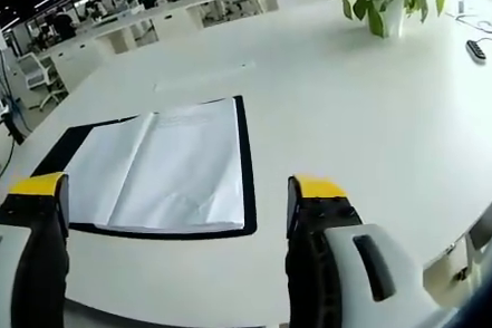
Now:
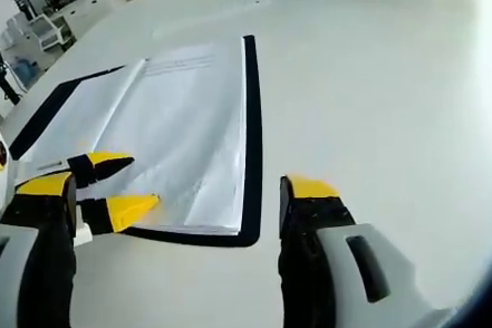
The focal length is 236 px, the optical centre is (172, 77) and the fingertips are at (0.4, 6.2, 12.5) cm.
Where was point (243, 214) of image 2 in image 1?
[244, 215]
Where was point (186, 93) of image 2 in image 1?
[194, 142]
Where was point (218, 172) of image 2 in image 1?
[225, 190]
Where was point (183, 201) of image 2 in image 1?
[201, 210]
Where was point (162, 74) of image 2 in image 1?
[171, 126]
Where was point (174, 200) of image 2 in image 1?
[194, 210]
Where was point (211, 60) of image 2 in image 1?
[211, 117]
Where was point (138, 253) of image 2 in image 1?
[161, 251]
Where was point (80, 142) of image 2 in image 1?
[109, 178]
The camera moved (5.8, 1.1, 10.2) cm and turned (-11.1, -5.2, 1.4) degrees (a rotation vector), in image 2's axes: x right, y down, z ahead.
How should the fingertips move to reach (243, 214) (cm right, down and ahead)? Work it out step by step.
Match in image 1: (244, 215)
Lens distortion: too large to triangulate
Depth ≈ 15.4 cm
Right of the camera ≈ 5.5 cm
Down from the camera ≈ 10.6 cm
Offset = (right, down, depth) - fingertips = (5.5, 10.6, 15.4) - (0.4, 6.2, 12.5) = (5.1, 4.4, 2.9) cm
Between the fingers? no
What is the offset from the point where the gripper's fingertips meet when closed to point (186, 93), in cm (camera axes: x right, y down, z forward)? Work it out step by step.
Match in image 1: (194, 142)
Lens distortion: small
Without the rotation = (194, 142) rotated by (11.1, 5.2, -1.4) degrees = (216, 94)
Parallax in x = 216 - 186 = 30 px
Pixels from centre = 216 - 172 = 44 px
Depth = (focal length × move right - pixels from centre × move ahead) / parallax = (236 × 5.8 - 44 × 10.2) / 30 = (1368.8 - 448.8) / 30 = 920 / 30 = 30.7 cm
Right of the camera = (x - centre x) × depth / focal length = (186 - 172) × 30.7 / 236 = 1.8 cm
Down from the camera = (y - centre y) × depth / focal length = (93 - 77) × 30.7 / 236 = 2.1 cm
Offset = (right, down, depth) - fingertips = (1.8, 2.1, 30.7) - (0.4, 6.2, 12.5) = (1.4, -4.1, 18.2) cm
Between the fingers? no
